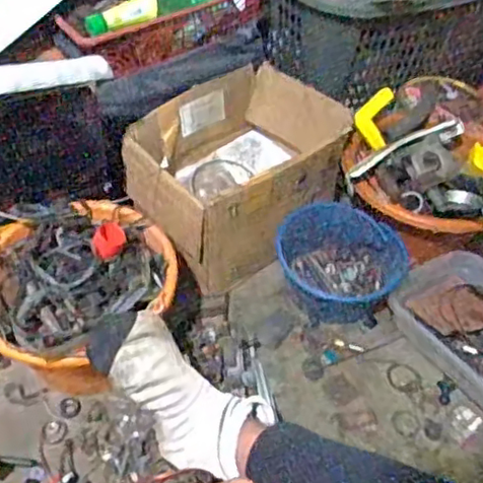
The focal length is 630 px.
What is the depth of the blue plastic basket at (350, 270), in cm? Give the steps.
Endpoints: (277, 259), (409, 259)
Physical size ≈ 19.9 cm
Apparent size = 409 - 277 = 132 px
Depth = focal length × physical size / apparent size = 630 × 19.9 / 132 = 95.0 cm
